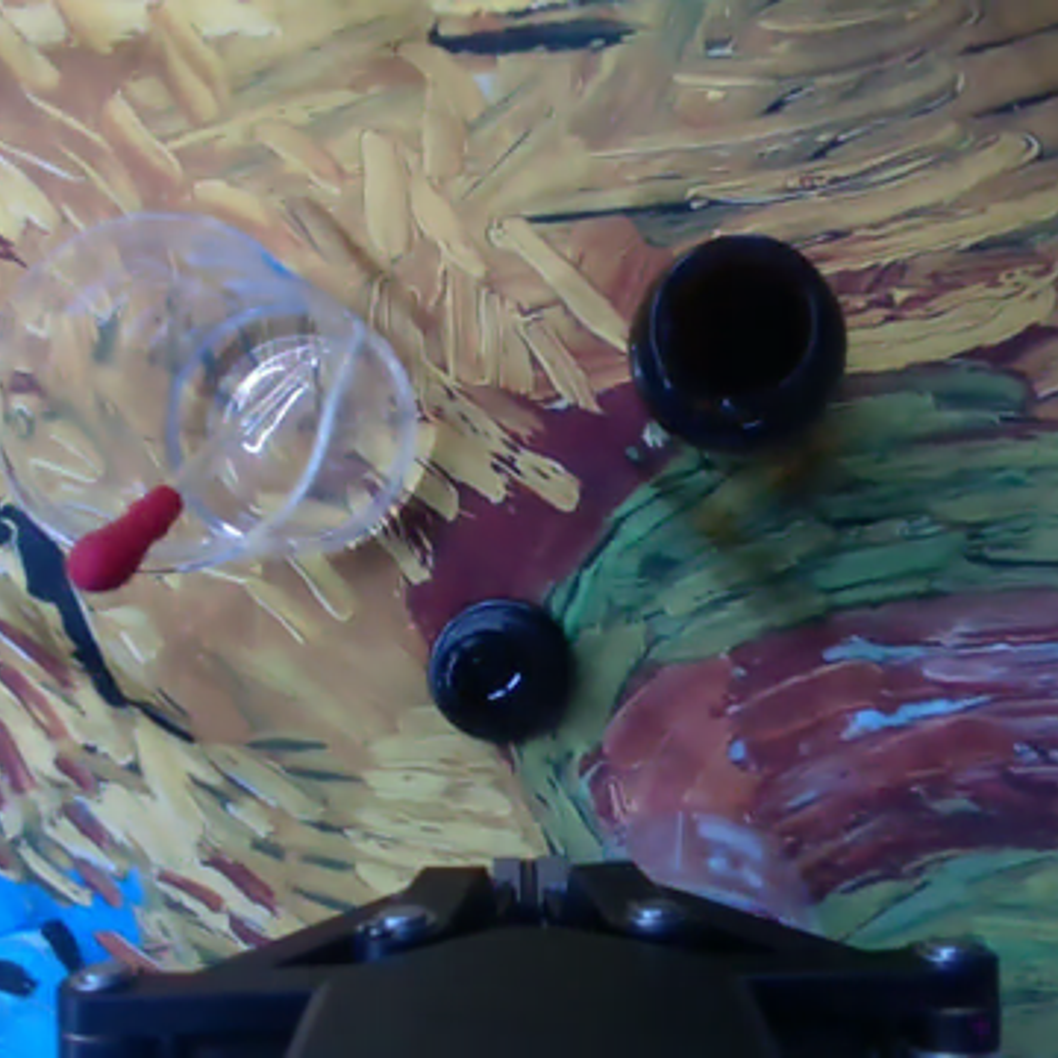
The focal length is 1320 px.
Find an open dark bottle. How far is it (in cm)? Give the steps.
Position in the image: (739, 336)
Edge pixels: (737, 236), (737, 451)
Apparent size = 451 − 236 = 215 px
Actual size ≈ 5.2 cm
Depth = focal length × actual size ÷ apparent size = 1320 × 5.2 ÷ 215 = 31.9 cm
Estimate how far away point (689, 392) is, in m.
0.307
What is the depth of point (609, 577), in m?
0.408
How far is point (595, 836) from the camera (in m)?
0.408
